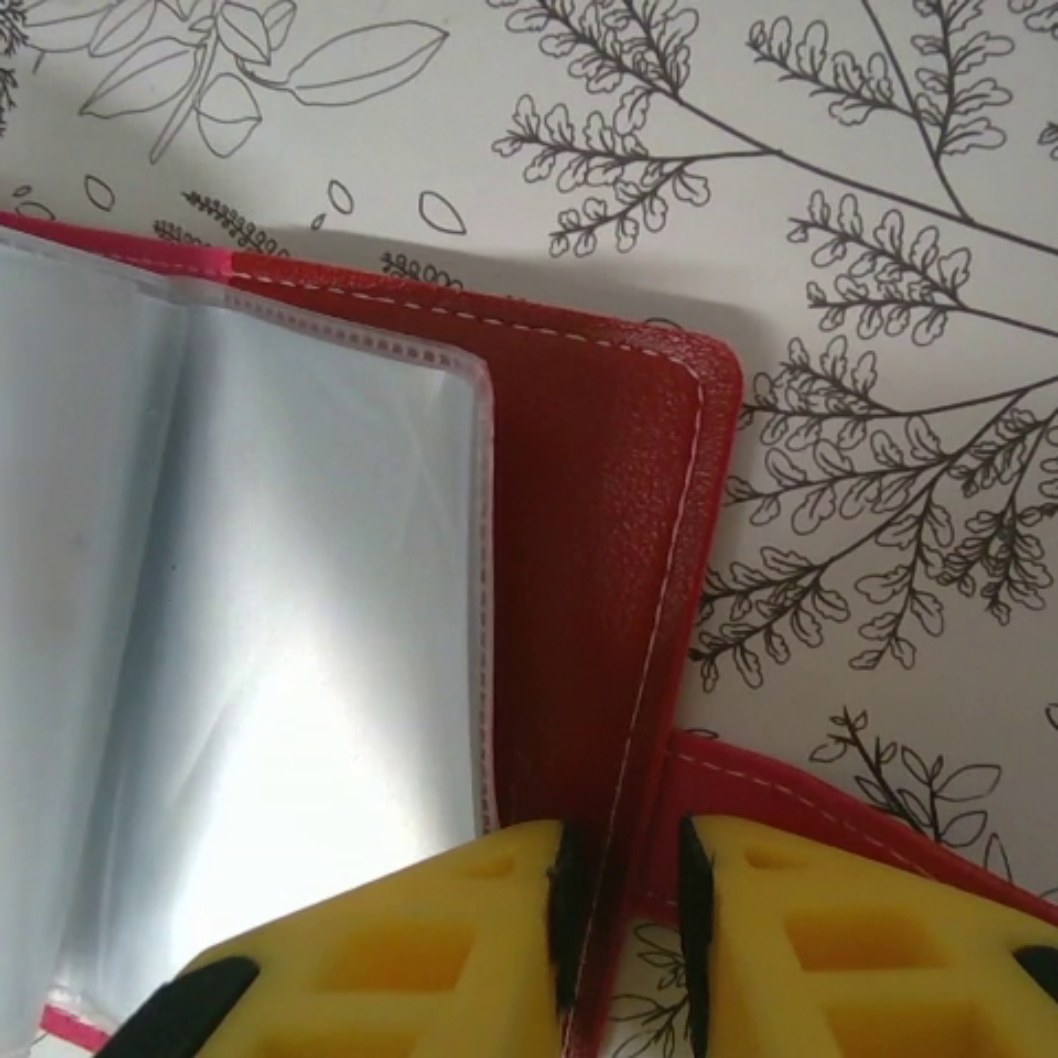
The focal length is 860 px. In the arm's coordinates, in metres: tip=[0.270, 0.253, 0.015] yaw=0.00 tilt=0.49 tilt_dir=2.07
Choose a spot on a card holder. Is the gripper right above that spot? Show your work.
Card holder: at (602, 576)
Going straight down, the gripper lands at: (631, 854)
Gap right in the image ~ -0.002 m
Gap up in the image ~ 0.031 m
Image right, in the arm's axes = (cos(yaw), sin(yaw)) = (cos(0.00), sin(0.00)) = (1.000, 0.000)
Image up, in the arm's axes = (-sin(yaw), cos(yaw)) = (0.000, 1.000)
Move = gap right * image right + gap up * image up = -0.002 * (1.000, 0.000) + 0.031 * (0.000, 1.000) = (-0.002, 0.031) m
Goal = tip + move = (0.270, 0.253) + (-0.002, 0.031) = (0.268, 0.284) m
Distance to move = sqrt((-0.002)**2 + 0.031**2) = 0.031 m
Lined up (within 0.02 m)? 0.031 >= 0.02, so no
